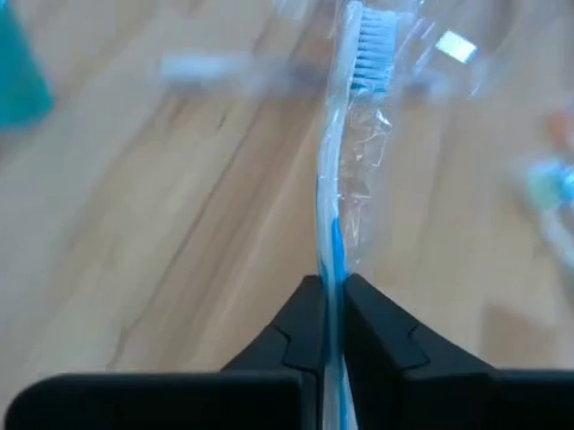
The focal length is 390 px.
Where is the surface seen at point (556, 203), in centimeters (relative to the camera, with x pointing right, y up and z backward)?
(18.6, 0.8, -25.9)

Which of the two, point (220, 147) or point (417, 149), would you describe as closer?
point (220, 147)

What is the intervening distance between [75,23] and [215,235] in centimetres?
17.6

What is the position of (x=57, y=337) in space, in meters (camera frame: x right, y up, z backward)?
(-0.098, -0.052, -0.167)

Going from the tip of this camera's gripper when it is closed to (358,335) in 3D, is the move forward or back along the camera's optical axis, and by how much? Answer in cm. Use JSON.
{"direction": "back", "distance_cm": 3.0}

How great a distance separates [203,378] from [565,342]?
0.810ft

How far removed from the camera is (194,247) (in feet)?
0.646

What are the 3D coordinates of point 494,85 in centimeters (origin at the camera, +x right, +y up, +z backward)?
(16.9, 10.6, -30.9)

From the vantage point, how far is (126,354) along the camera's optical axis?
0.168m

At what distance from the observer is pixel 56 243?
0.609 feet

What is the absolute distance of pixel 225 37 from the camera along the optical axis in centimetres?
27.4

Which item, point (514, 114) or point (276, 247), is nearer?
point (276, 247)

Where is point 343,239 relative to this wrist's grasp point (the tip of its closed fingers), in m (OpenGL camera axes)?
(0.018, 0.006, -0.107)

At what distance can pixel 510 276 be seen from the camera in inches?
8.83

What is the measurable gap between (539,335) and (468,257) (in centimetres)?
5.6

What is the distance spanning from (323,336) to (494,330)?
176mm

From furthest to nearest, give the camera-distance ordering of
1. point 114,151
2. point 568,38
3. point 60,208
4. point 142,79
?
point 568,38, point 142,79, point 114,151, point 60,208

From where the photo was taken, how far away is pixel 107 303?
0.177 m

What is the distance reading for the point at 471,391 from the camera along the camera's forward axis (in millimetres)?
38

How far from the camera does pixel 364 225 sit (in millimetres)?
223

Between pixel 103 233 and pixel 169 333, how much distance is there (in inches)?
2.37

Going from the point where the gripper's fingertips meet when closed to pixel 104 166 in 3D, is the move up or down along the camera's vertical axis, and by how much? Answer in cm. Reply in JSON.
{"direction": "up", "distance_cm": 4.6}

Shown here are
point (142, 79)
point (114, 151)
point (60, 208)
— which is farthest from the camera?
point (142, 79)

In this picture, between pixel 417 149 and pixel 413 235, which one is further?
pixel 417 149

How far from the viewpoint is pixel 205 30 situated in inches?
10.80

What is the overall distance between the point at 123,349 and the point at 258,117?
0.499 ft

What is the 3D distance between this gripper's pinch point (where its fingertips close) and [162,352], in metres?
0.101
